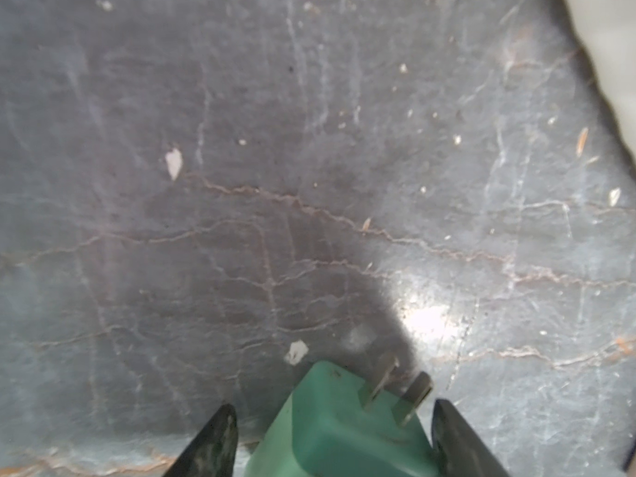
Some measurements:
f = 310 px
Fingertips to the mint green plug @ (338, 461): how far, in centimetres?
2.2 centimetres

